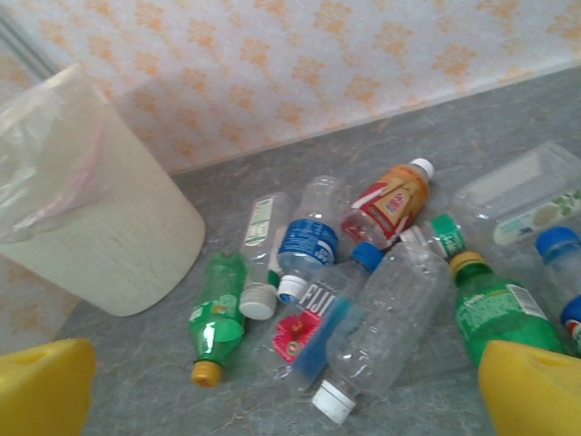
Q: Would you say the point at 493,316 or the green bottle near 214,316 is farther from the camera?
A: The green bottle near 214,316.
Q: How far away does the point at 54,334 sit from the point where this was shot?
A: 0.728 m.
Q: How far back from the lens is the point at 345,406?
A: 0.303 m.
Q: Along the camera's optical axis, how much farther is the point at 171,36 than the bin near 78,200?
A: 0.204 m.
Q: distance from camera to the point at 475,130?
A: 0.487 m.
